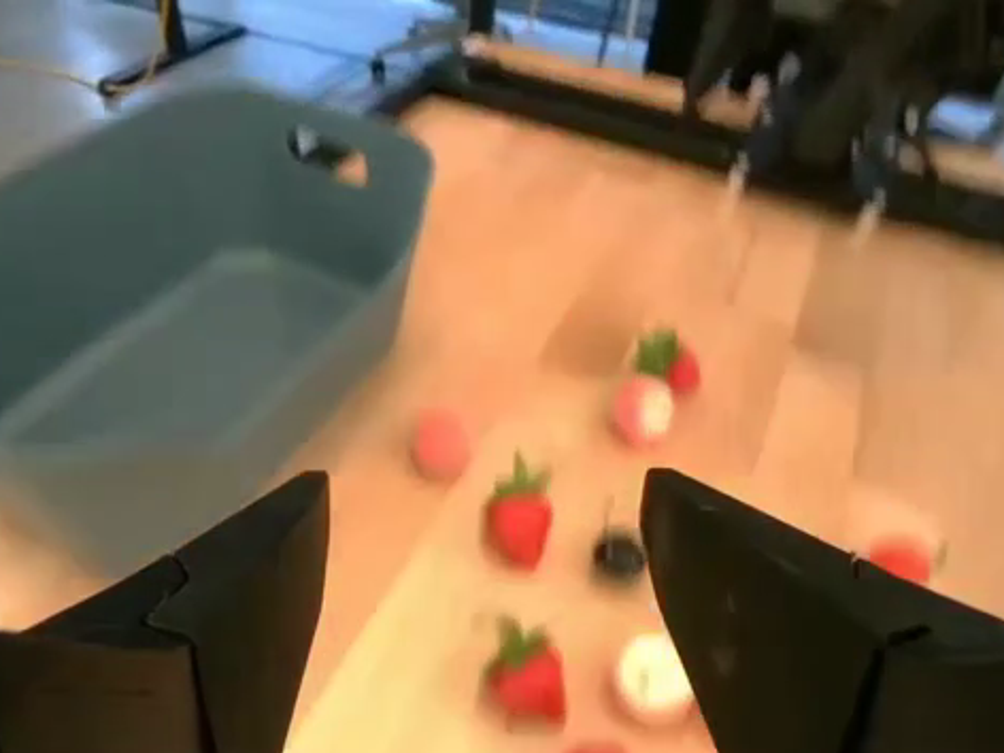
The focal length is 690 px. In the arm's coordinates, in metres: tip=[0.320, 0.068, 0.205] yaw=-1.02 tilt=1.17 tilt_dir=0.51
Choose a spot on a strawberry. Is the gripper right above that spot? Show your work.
Strawberry: pixel (517, 517)
Spot straight below the gripper: below the image
Gap right in the image: about 0.051 m
Gap up in the image: about 0.132 m
Image right, in the arm's axes = (cos(yaw), sin(yaw)) = (cos(-1.02), sin(-1.02)) = (0.523, -0.852)
Image up, in the arm's axes = (-sin(yaw), cos(yaw)) = (0.852, 0.523)
Move = gap right * image right + gap up * image up = 0.051 * (0.523, -0.852) + 0.132 * (0.852, 0.523) = (0.139, 0.026) m
Target = tip + move = (0.320, 0.068) + (0.139, 0.026) = (0.459, 0.094) m
Distance to move = sqrt(0.139^2 + 0.026^2) = 0.141 m
Lined up (within 0.02 m)? 0.141 >= 0.02, so no
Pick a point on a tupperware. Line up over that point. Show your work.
Tupperware: pixel (137, 320)
Spot straight below the gripper: below the image
Gap right in the image: about -0.175 m
Gap up in the image: about 0.290 m
Image right, in the arm's axes = (cos(yaw), sin(yaw)) = (cos(-1.02), sin(-1.02)) = (0.523, -0.852)
Image up, in the arm's axes = (-sin(yaw), cos(yaw)) = (0.852, 0.523)
Move = gap right * image right + gap up * image up = -0.175 * (0.523, -0.852) + 0.290 * (0.852, 0.523) = (0.156, 0.301) m
Target = tip + move = (0.320, 0.068) + (0.156, 0.301) = (0.476, 0.369) m
Distance to move = sqrt(0.156^2 + 0.301^2) = 0.339 m
Lined up already (within 0.02 m)? 0.339 >= 0.02, so no
